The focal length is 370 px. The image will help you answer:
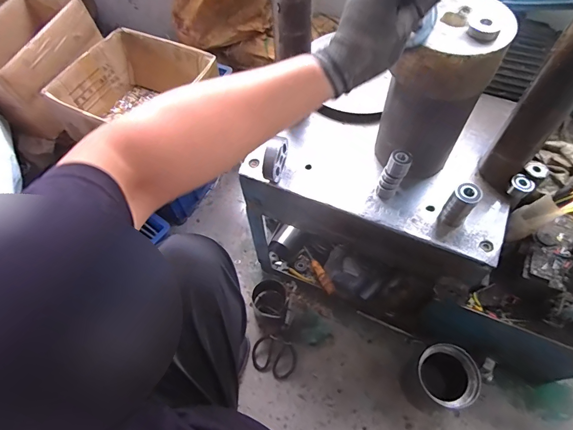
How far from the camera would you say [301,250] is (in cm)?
107.6

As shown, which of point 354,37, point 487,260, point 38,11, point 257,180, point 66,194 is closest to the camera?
point 66,194

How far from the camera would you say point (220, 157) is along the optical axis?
0.39 meters

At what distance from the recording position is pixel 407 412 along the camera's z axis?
0.86m

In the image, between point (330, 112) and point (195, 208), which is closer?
point (330, 112)

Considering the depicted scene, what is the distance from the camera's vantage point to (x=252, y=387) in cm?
91.2

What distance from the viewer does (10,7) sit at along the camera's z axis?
972 millimetres

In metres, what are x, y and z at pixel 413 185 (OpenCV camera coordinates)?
(0.227, -0.053, 0.662)

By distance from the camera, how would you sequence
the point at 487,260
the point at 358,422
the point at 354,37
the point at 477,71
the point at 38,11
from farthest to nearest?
the point at 38,11, the point at 358,422, the point at 487,260, the point at 477,71, the point at 354,37

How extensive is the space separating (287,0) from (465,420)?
95.2cm

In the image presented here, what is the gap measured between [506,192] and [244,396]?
28.86 inches

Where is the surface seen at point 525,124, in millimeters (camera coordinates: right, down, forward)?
(353, -134, 544)

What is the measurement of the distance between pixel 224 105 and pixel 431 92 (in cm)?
29.3

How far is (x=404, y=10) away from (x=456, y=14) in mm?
158

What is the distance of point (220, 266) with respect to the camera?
55.6 centimetres

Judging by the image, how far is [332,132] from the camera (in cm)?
74.4

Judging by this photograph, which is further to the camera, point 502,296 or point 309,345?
point 309,345

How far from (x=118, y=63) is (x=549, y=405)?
1344 mm

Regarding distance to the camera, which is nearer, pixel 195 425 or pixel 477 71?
pixel 195 425

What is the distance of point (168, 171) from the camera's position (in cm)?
35.1

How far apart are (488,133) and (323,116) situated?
1.045ft

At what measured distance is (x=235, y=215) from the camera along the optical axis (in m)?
1.17

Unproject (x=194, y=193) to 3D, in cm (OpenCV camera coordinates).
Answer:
(-29.9, -7.0, 119.2)
